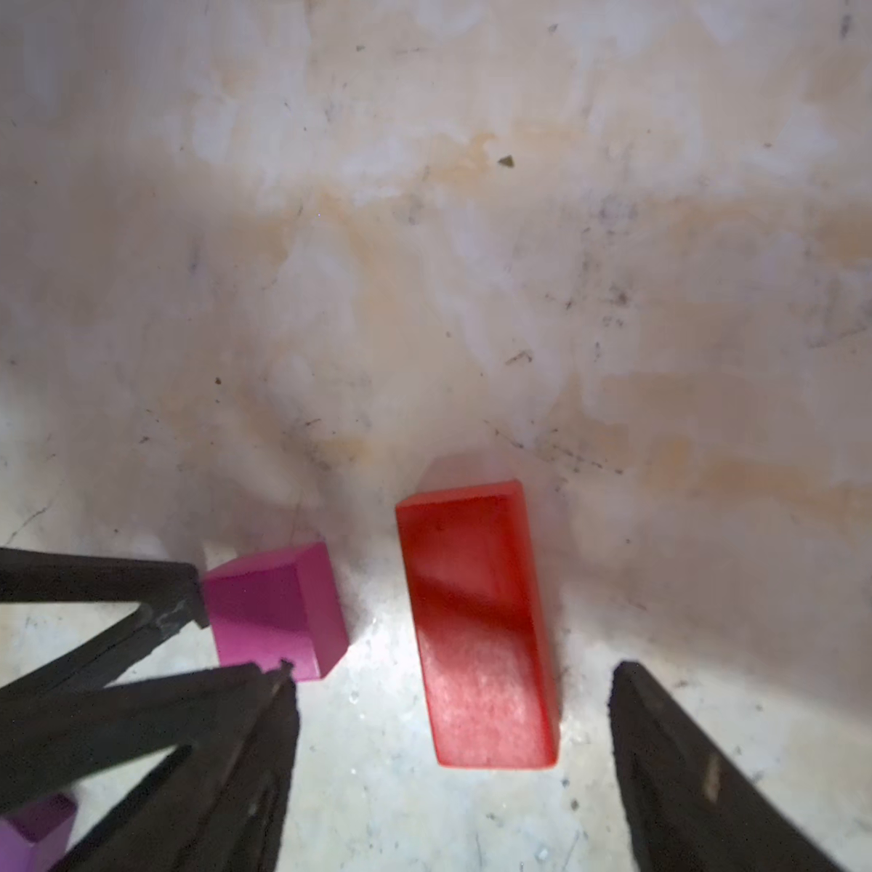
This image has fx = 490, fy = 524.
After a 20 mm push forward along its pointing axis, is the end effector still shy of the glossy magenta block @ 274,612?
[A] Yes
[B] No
A
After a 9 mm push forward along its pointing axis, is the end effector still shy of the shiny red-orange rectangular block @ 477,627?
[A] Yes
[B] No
A
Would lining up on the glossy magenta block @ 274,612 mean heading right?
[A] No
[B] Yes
A
